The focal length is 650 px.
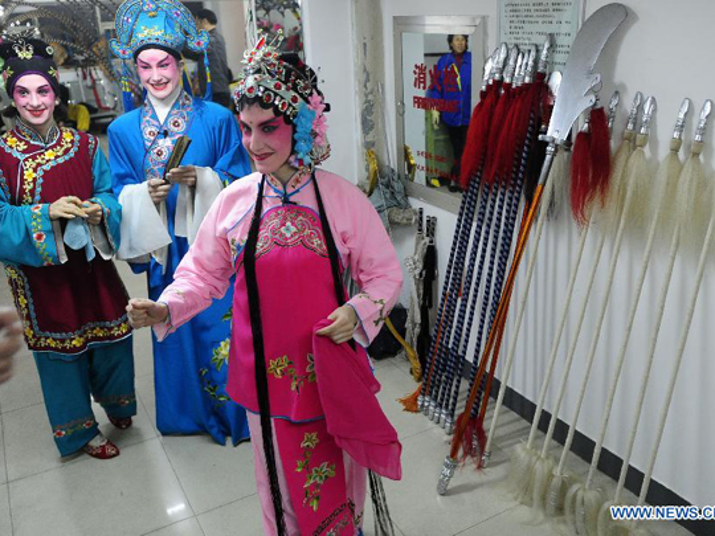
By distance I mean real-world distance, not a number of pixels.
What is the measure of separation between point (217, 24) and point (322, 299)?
330cm

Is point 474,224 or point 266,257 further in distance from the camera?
point 474,224

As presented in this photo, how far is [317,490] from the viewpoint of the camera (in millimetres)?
1747

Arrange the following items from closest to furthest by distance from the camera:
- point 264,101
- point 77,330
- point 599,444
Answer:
point 264,101, point 599,444, point 77,330

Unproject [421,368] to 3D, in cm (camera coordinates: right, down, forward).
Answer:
(30, 48, 309)

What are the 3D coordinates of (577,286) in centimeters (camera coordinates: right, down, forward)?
(79, 7, 234)

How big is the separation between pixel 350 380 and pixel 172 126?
1.30m

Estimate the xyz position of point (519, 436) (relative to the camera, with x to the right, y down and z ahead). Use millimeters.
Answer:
(656, 680, 2652)

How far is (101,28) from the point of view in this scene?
4.36 m

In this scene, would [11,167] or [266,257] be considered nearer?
[266,257]

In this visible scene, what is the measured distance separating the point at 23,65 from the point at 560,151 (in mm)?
1836

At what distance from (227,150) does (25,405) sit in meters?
1.66

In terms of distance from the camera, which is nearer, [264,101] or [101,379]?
[264,101]

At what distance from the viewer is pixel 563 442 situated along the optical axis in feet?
8.36

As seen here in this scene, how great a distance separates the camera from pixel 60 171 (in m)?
2.28

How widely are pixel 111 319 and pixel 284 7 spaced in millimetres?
2002

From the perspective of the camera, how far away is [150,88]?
237 cm

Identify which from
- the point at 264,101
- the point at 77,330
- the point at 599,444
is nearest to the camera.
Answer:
the point at 264,101

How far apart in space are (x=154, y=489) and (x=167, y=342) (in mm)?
552

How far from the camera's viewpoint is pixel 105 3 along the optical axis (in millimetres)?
4299

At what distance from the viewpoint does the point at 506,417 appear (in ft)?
9.12

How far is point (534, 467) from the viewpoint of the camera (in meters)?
2.20

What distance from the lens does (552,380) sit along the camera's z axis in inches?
100.0
